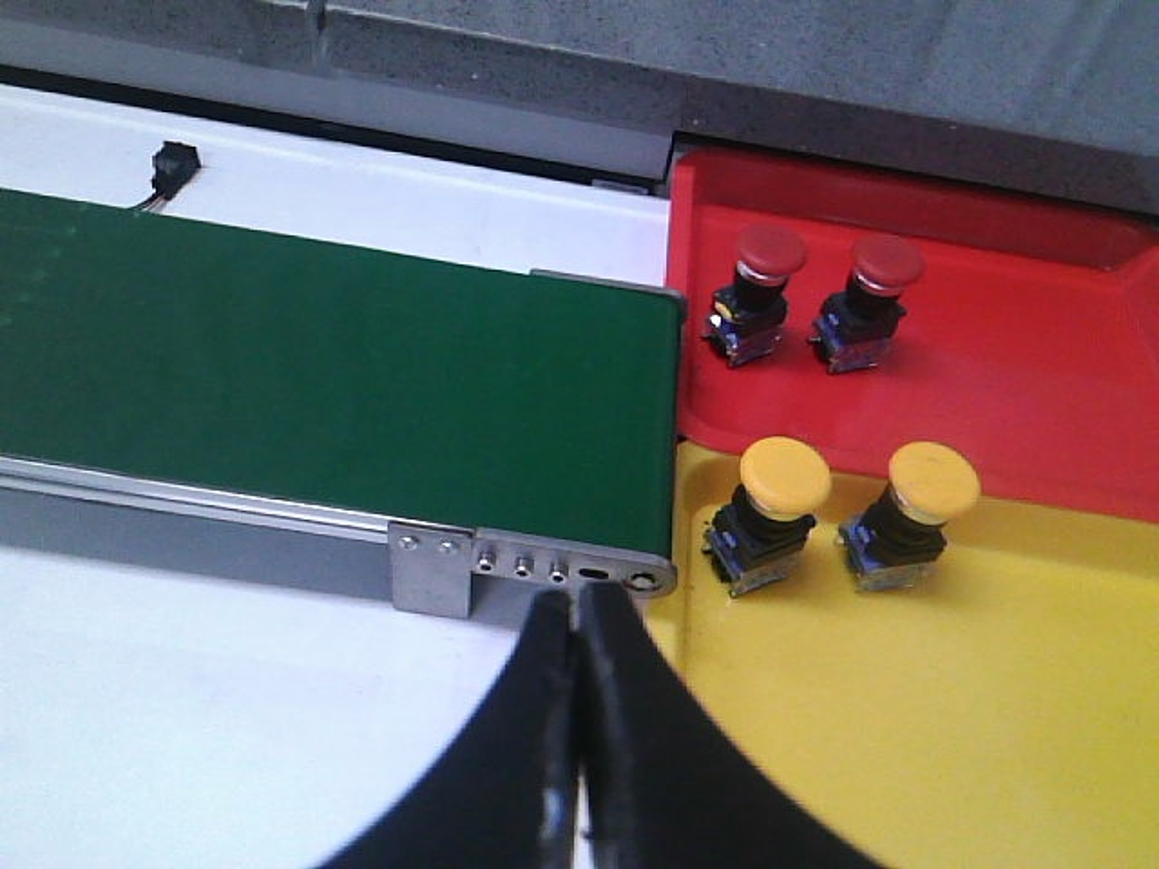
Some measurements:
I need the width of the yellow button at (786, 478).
3.6 centimetres
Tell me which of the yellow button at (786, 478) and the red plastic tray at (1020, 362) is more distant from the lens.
the red plastic tray
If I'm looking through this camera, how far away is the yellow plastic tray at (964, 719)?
38.3 centimetres
